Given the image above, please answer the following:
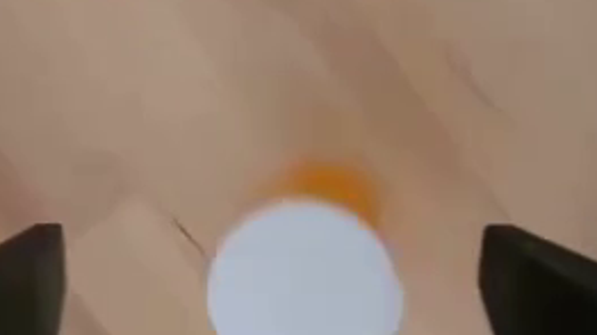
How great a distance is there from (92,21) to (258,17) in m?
0.055

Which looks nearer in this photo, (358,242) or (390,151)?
(358,242)

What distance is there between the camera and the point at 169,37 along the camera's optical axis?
0.231 metres

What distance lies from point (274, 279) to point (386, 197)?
72 millimetres

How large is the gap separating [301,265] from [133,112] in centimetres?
9.4

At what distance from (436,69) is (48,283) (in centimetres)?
15.9

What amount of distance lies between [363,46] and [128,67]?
0.075 metres

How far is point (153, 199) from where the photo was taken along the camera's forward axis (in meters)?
0.242

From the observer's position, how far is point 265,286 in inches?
6.85

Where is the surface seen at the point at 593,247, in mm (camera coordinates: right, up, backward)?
(87, -23, -233)

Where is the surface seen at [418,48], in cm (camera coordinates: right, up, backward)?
(3.5, 3.6, -22.6)

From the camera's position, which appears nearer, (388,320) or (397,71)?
(388,320)

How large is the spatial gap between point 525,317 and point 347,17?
0.144 metres

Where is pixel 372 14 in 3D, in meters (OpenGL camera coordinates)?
(0.022, 0.046, -0.225)

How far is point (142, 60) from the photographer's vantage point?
234mm

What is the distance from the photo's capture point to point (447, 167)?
232 millimetres

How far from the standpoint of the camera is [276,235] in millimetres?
172

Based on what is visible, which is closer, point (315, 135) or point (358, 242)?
point (358, 242)

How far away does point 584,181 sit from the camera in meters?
0.230

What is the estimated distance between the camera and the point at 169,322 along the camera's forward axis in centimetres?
25.0

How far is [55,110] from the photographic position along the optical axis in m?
0.239
